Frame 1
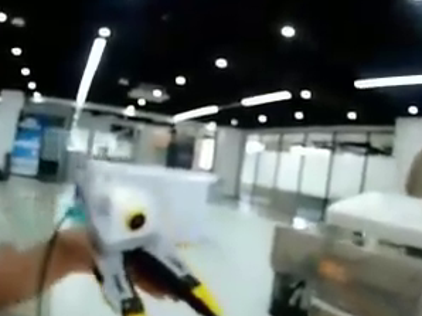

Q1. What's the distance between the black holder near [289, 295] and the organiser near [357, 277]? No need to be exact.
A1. Looks like 0.3 metres.

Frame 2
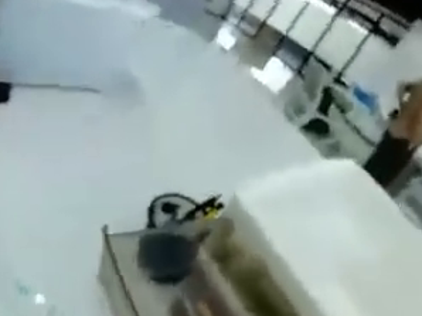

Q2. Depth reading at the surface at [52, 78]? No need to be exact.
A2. 0.6 metres from the camera.

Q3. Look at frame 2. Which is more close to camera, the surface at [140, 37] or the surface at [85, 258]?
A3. The surface at [85, 258], it seems.

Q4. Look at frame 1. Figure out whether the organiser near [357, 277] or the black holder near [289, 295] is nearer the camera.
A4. The organiser.

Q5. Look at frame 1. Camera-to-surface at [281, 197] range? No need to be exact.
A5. Looks like 5.2 metres.

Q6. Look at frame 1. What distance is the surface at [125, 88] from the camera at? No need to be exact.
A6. 5.8 metres or so.

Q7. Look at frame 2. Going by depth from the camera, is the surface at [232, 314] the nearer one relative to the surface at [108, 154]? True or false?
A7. true

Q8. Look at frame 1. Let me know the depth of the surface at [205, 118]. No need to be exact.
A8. The surface at [205, 118] sits about 5.7 metres away.

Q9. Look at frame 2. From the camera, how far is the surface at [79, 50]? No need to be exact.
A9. Roughly 0.6 metres from the viewpoint.

